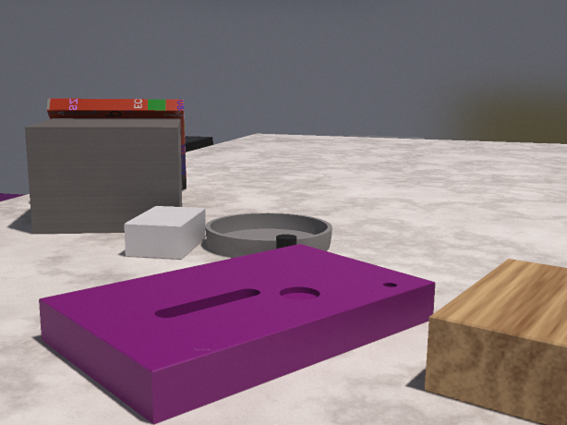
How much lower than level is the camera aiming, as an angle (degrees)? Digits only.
11
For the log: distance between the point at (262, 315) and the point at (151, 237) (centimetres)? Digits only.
18.3
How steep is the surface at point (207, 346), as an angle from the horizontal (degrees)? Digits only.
0
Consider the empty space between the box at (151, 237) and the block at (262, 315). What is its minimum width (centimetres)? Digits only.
7.7
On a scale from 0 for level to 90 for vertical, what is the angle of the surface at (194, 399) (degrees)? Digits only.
90
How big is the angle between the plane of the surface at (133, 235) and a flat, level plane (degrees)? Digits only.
90
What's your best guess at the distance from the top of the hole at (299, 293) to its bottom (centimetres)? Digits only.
0.3
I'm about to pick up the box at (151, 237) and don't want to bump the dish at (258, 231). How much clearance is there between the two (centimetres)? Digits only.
0.4
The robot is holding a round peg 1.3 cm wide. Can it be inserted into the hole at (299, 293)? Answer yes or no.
yes
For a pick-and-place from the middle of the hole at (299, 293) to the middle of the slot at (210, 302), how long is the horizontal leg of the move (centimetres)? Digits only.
4.4
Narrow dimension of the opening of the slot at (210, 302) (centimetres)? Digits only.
1.2
